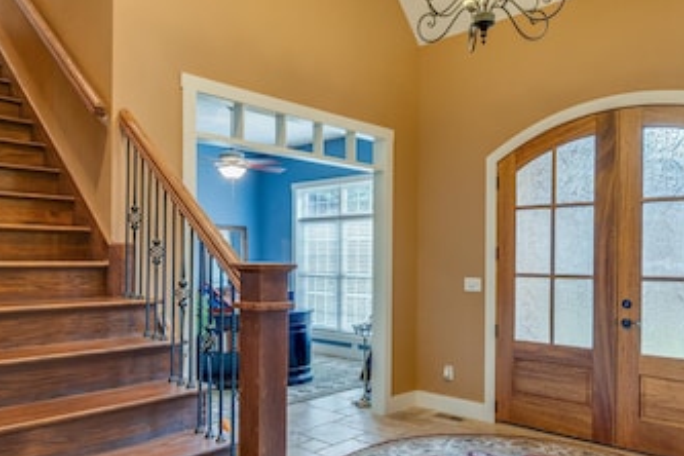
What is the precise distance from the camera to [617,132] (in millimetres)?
4107

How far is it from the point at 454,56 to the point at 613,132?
1.57m

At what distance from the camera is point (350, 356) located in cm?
799

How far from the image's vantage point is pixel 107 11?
10.8 ft

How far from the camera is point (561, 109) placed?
14.4ft

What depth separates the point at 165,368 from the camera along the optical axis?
109 inches

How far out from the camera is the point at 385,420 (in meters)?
4.65

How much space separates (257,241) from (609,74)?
6.36 metres

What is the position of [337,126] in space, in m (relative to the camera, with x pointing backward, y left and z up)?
(-4.58, 0.03, 0.78)

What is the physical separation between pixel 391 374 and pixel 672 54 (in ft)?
10.4

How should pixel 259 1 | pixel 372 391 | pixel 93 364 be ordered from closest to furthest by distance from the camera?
1. pixel 93 364
2. pixel 259 1
3. pixel 372 391

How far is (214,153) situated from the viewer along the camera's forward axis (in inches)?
347

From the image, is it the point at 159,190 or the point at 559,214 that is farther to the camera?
the point at 559,214

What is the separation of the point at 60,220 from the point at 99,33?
109 centimetres

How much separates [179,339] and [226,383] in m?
3.14

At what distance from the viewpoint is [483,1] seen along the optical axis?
9.57ft

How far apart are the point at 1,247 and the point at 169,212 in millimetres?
868

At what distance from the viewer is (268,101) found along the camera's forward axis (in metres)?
4.01

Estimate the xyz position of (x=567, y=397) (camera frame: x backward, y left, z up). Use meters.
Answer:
(-4.23, -1.70, -1.29)

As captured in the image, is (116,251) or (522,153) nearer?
(116,251)

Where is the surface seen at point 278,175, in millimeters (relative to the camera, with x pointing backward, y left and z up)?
(-9310, 1013, 803)

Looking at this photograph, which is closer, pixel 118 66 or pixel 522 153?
pixel 118 66

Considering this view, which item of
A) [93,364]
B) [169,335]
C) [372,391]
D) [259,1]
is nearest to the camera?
[93,364]
